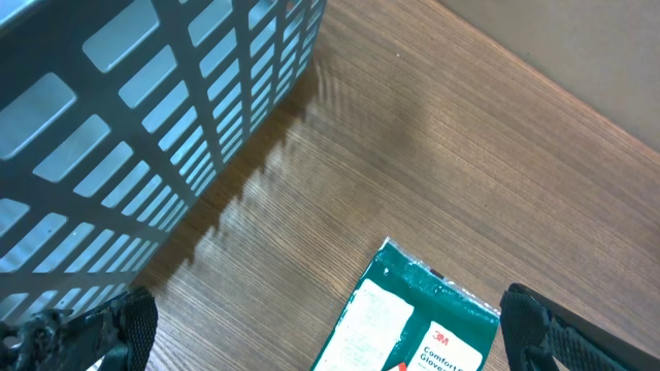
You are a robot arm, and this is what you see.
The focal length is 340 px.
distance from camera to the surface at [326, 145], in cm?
around 36.0 cm
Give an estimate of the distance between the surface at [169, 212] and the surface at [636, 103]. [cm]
around 51.7 cm
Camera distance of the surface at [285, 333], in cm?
around 29.9 cm
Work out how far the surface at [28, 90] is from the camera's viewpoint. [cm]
around 8.8 cm
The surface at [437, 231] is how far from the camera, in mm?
around 347 mm
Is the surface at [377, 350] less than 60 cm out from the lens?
yes
